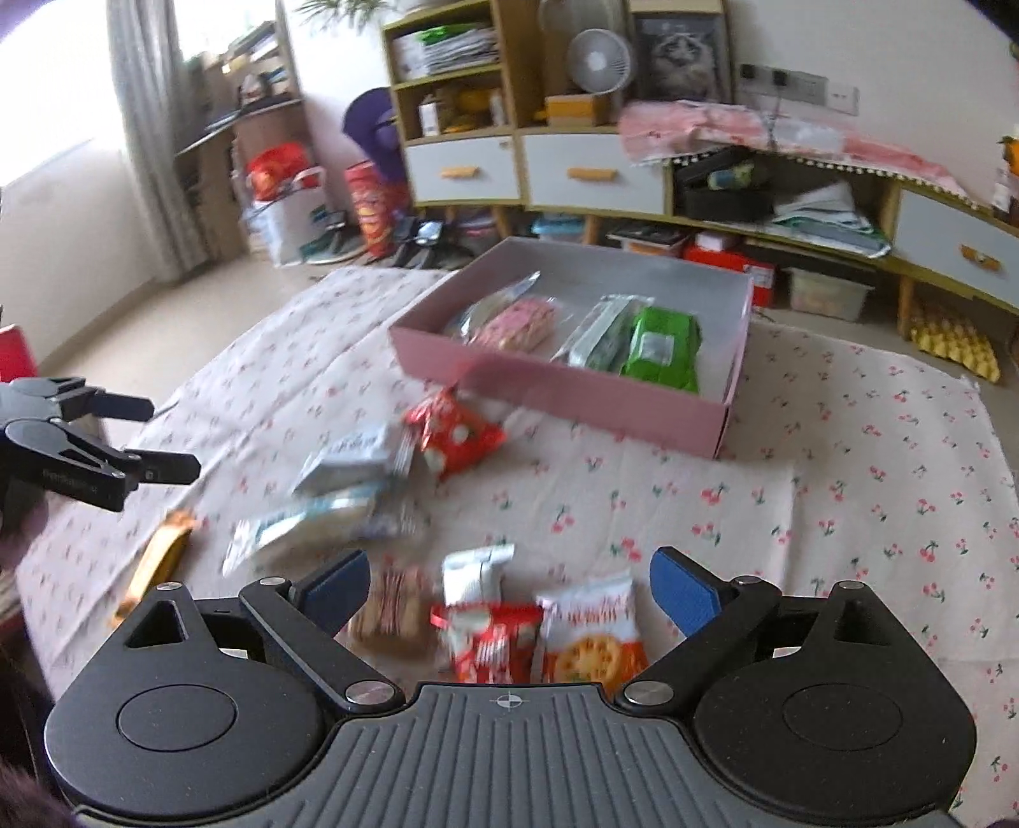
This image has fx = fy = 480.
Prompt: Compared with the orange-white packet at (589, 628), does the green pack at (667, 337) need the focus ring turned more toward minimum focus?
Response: No.

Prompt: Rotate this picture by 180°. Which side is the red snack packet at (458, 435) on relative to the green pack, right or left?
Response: Right.

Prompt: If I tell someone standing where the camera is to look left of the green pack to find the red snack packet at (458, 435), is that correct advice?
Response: Yes.

